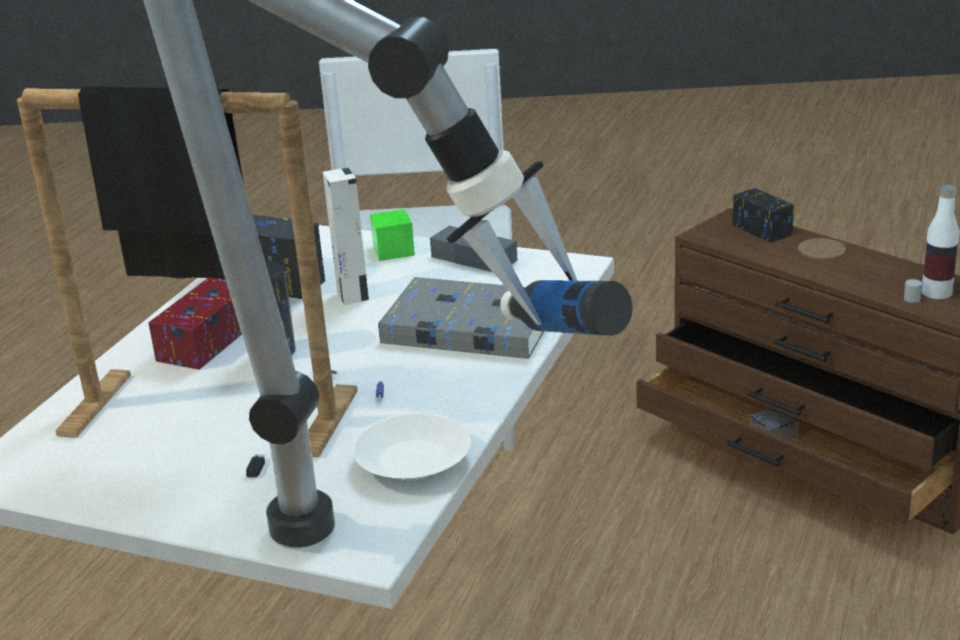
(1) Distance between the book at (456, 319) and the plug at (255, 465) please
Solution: 1.3 feet.
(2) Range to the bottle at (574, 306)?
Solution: 4.2 feet.
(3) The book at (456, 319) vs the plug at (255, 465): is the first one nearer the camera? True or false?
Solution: False.
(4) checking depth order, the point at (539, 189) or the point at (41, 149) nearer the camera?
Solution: The point at (539, 189).
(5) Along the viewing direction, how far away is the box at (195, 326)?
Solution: 6.2 feet.
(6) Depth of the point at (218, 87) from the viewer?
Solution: 18.0 feet.
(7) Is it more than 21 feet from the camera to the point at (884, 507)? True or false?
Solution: False.
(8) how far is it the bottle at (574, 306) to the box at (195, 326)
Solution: 2.6 feet.
